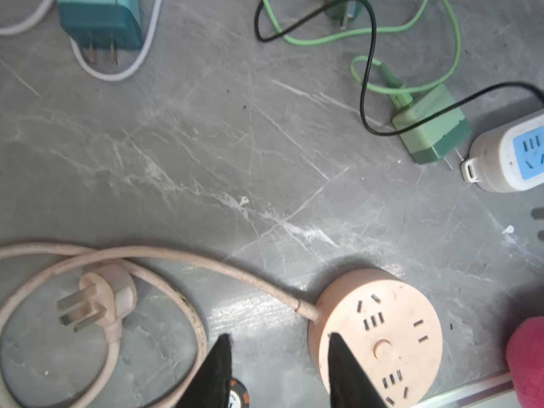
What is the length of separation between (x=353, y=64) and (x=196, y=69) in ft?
0.394

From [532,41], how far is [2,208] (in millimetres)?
456

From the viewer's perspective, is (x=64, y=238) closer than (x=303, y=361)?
Yes

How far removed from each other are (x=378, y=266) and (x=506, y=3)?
255 mm

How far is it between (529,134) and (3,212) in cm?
39.7

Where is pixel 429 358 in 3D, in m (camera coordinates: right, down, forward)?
(0.122, 0.112, 0.191)

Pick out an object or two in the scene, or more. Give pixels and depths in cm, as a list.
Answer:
- round peach socket hub [397,325]: 18.7 cm
- mint green plug [432,124]: 18.9 cm

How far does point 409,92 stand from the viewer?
0.601ft

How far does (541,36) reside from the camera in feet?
0.748

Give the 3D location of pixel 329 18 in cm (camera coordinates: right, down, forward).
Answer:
(4.7, -14.1, 20.3)

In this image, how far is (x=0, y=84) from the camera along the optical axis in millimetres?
178

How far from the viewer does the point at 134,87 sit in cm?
18.8

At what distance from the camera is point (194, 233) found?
196mm

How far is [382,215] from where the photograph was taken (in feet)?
0.701

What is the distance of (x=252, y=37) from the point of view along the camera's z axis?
19.7 cm

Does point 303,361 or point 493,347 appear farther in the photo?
point 493,347

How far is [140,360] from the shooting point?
0.194 meters
